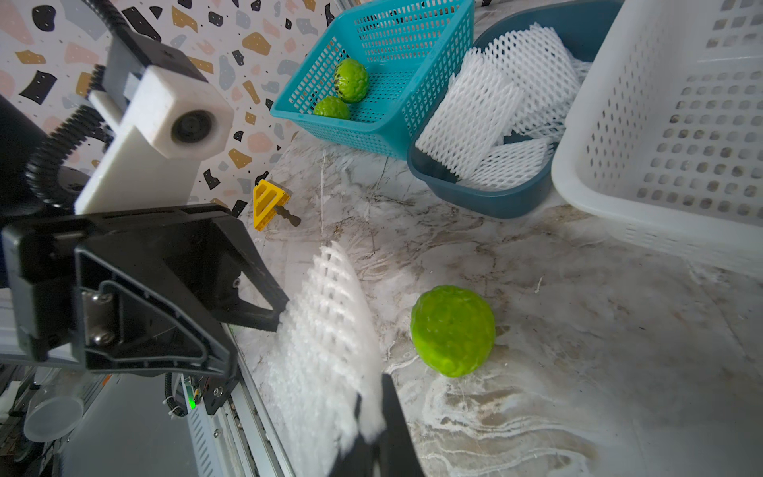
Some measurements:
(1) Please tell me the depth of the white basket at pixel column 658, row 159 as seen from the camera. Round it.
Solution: ~0.24 m
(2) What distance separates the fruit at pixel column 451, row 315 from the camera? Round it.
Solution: ~0.22 m
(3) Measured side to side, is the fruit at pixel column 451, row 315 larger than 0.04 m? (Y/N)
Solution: Y
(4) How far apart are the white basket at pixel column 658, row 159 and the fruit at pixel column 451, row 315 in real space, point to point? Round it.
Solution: ~0.23 m
